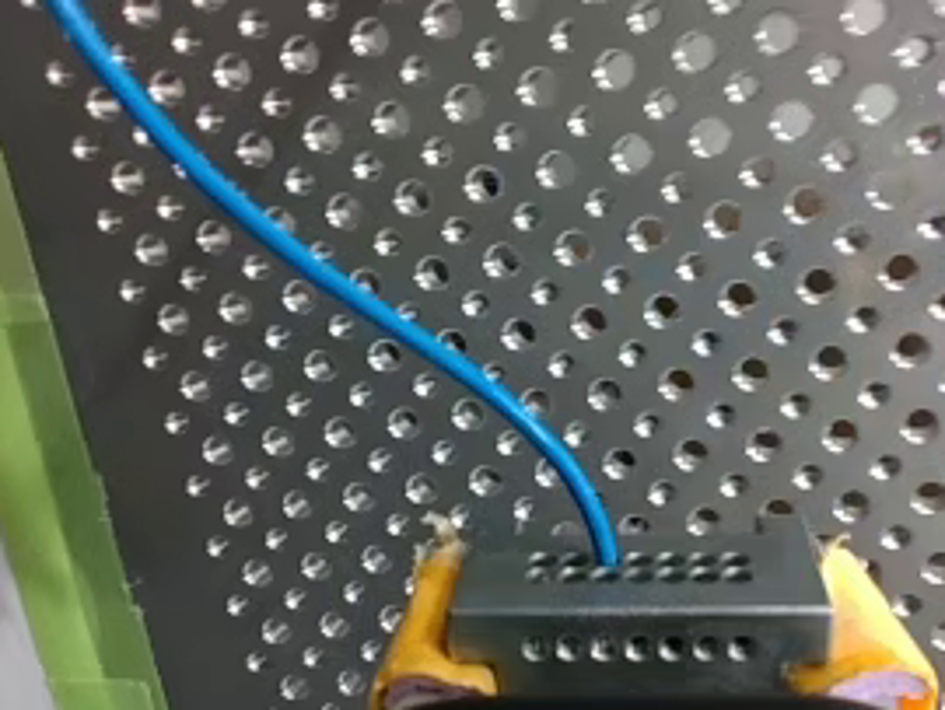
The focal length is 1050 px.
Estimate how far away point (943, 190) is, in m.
0.252
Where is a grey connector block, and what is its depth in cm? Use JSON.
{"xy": [691, 620], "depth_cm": 11.1}
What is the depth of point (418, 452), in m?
0.301
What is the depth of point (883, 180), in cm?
25.6
